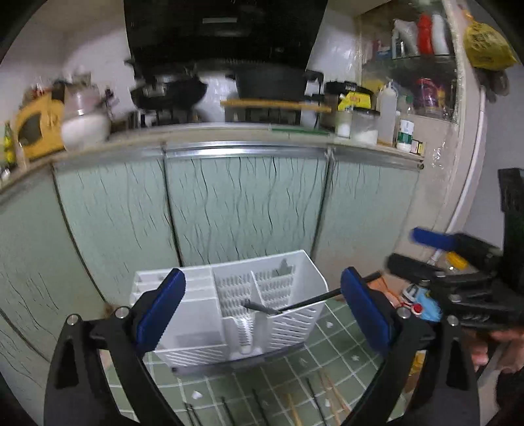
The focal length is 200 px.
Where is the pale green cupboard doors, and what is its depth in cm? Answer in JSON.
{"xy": [242, 203], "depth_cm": 56.3}
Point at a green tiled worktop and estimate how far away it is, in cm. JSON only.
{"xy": [340, 353], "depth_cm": 30.1}
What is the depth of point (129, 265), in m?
0.60
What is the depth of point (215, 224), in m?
0.58
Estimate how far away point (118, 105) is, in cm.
78.3
